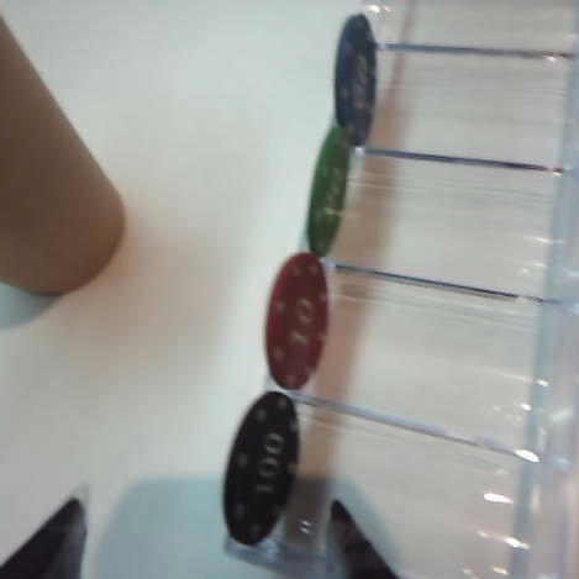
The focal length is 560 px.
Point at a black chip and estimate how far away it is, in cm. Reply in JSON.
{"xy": [264, 453], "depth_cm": 14.1}
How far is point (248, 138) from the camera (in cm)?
20.6
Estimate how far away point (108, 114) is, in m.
0.225
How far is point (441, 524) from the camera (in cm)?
15.0
